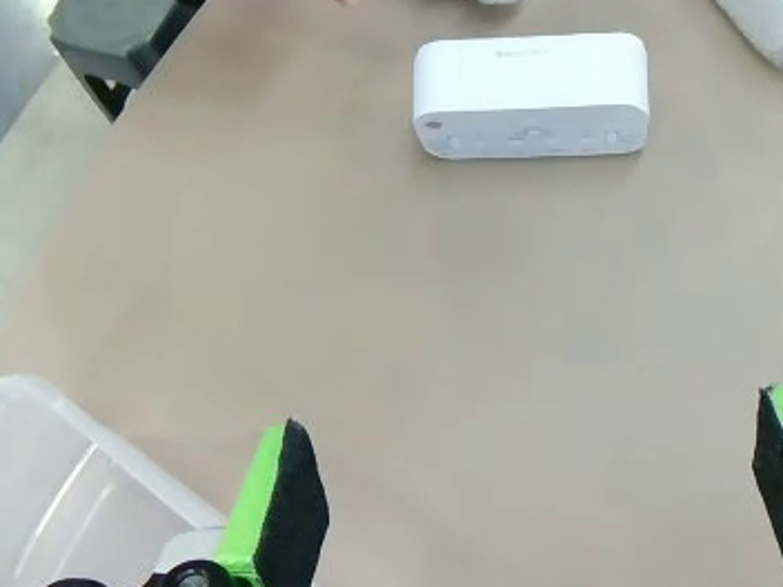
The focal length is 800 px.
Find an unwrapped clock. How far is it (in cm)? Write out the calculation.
Pixel: (528, 94)
Edges: (413, 101), (647, 93)
Size in pixels = √((647 - 413)² + (101 - 93)²) = 234 px
True size ≈ 12.9 cm
Distance = focal length · true size / size in pixels = 800 · 12.9 / 234 = 44.1 cm
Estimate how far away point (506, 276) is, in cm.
47.4
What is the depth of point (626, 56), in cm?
44.0
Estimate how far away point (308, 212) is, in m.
0.50
